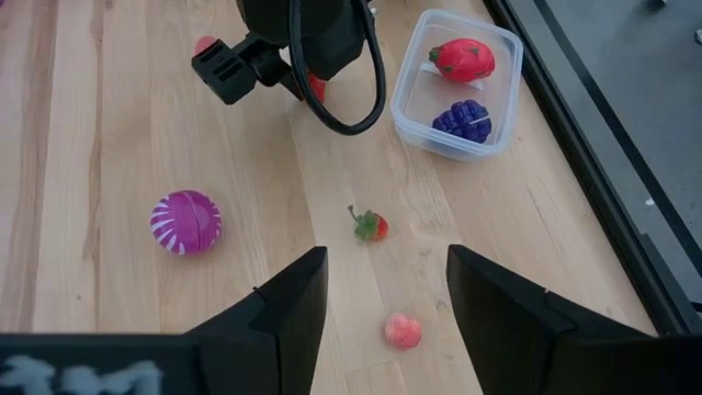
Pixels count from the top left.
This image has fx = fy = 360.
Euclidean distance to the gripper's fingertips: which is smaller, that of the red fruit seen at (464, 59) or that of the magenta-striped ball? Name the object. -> the magenta-striped ball
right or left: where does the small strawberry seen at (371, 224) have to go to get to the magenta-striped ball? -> left
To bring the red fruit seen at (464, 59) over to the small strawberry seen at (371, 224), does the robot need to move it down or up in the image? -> down
